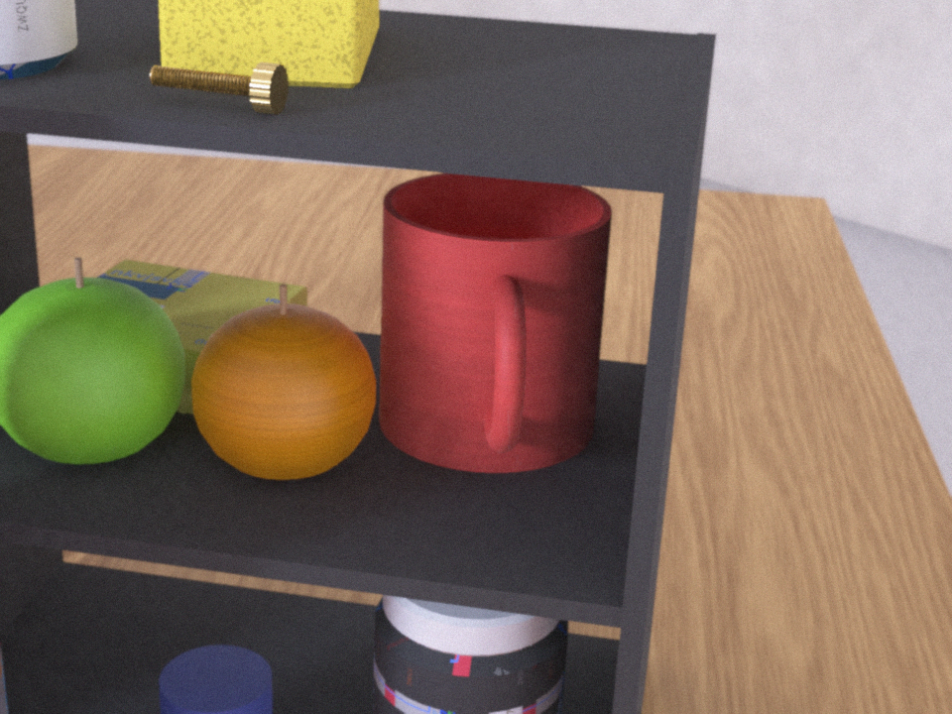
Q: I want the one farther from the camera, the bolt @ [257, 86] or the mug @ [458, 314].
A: the mug
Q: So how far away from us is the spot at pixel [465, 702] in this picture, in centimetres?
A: approx. 49.9 cm
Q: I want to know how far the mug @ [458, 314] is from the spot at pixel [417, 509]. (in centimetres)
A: approx. 6.7 cm
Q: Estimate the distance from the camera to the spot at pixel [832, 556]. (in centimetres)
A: approx. 75.0 cm
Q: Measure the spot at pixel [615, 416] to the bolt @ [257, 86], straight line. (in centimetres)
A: approx. 21.5 cm
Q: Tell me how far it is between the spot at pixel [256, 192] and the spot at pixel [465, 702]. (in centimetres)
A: approx. 83.5 cm
